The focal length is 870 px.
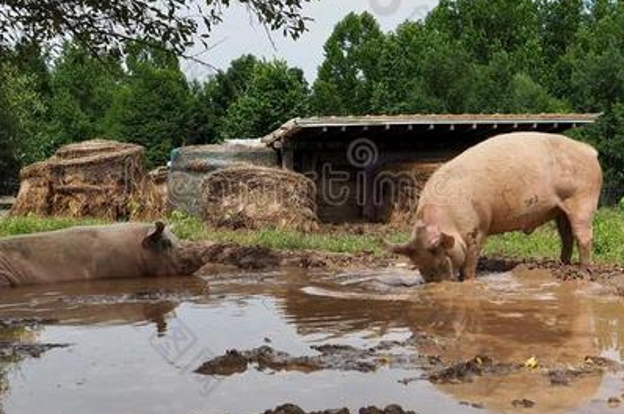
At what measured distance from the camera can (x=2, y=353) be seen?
6222mm

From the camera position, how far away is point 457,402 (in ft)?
15.6

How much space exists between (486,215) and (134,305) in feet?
13.2

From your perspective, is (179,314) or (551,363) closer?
(551,363)

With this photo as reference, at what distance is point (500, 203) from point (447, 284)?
1.39 meters

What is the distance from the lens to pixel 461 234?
378 inches

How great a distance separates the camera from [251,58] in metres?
41.7

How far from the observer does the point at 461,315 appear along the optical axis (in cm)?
751

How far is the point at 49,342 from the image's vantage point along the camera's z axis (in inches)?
260

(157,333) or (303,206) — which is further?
(303,206)

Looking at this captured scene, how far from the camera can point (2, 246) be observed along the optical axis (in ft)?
33.6

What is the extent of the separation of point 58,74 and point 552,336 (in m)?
41.8

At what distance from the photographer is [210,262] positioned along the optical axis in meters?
12.2

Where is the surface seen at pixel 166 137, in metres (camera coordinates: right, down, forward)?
(-6.47, -3.11, 38.50)

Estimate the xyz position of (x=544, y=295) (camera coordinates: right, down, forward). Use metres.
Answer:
(2.24, 0.85, 8.48)

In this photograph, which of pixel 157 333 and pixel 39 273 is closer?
pixel 157 333

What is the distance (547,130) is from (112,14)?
13580 mm

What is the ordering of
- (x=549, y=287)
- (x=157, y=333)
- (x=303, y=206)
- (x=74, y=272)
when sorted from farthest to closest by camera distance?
(x=303, y=206) > (x=74, y=272) > (x=549, y=287) > (x=157, y=333)

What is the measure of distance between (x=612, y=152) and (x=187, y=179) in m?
15.9

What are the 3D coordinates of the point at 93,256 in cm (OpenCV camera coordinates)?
(-272, 61, 1074)

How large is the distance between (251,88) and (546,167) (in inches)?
1039

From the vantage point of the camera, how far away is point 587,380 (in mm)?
5211

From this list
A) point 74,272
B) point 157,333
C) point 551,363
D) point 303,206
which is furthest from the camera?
point 303,206
